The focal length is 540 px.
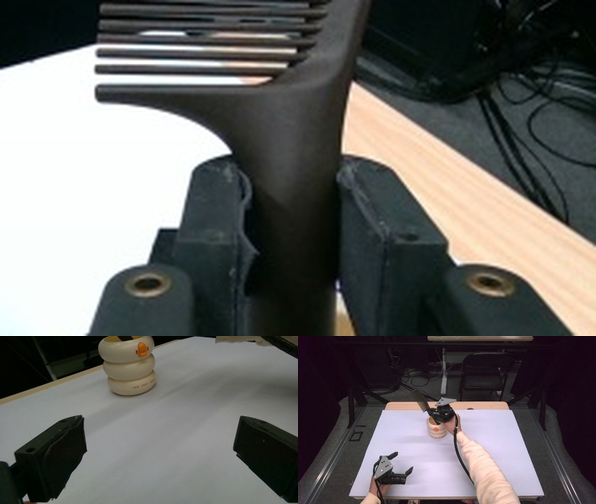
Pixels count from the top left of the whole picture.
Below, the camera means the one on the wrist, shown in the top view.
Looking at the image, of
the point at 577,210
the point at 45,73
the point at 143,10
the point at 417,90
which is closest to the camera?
the point at 143,10

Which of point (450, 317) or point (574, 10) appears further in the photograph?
point (574, 10)

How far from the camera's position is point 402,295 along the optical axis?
7.6cm

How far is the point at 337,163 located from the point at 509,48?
1694mm

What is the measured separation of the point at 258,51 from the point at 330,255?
0.127ft

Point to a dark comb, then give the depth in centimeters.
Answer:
[265, 21], 9.6 centimeters

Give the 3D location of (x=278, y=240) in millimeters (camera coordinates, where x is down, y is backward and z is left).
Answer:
(13, -97, 4)

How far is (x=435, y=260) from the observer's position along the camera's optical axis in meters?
0.075

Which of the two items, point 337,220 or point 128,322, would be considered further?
point 337,220

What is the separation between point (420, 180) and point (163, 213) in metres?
0.169

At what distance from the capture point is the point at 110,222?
0.921 feet

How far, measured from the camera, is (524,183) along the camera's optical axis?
1365 mm

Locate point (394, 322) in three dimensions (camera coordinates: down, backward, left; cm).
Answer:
(2.2, -7.7, -1.3)

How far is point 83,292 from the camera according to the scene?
24.6 cm

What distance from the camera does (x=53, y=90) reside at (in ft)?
1.189

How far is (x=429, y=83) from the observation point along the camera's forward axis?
1569 mm

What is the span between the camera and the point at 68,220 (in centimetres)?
27.8

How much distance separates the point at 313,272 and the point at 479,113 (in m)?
1.571
